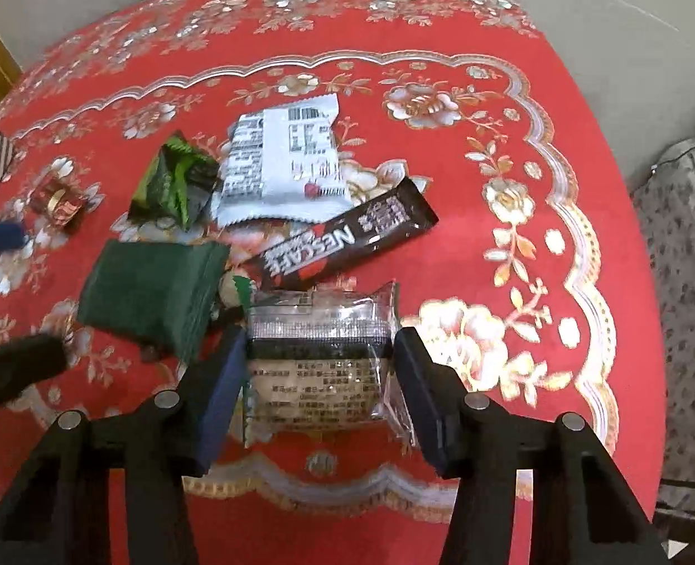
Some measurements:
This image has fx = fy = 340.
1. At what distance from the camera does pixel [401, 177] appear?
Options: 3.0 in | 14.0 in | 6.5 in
6.5 in
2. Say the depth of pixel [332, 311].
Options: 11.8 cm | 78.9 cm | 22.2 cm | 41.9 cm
11.8 cm
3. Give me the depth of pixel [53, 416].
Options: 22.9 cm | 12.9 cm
12.9 cm
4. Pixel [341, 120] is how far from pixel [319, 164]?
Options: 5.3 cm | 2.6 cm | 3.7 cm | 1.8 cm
5.3 cm
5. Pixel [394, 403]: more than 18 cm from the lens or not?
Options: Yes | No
No
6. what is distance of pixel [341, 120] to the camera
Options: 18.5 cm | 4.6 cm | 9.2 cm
18.5 cm
